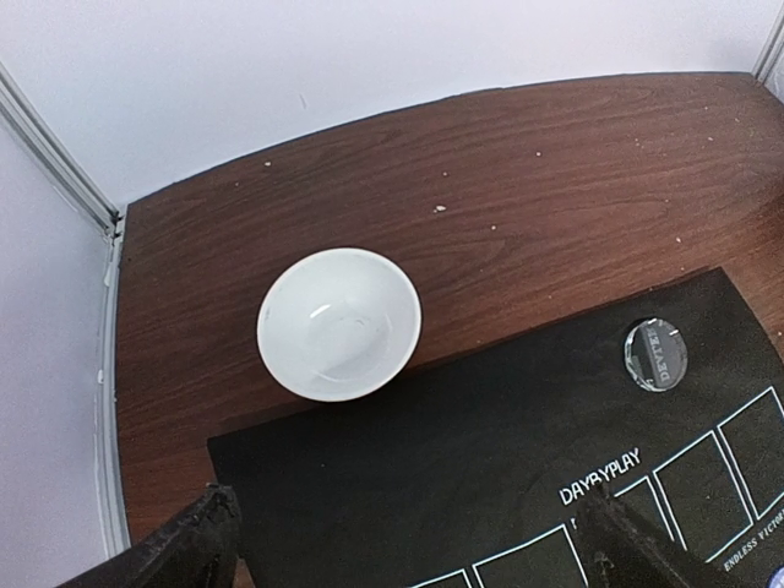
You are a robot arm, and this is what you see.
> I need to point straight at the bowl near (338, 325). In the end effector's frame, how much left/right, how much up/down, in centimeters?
Left: 5.6 centimeters, down: 6.4 centimeters.
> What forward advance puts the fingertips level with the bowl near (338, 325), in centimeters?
Approx. 22.4 centimeters.
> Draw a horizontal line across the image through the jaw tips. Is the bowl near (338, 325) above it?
Yes.
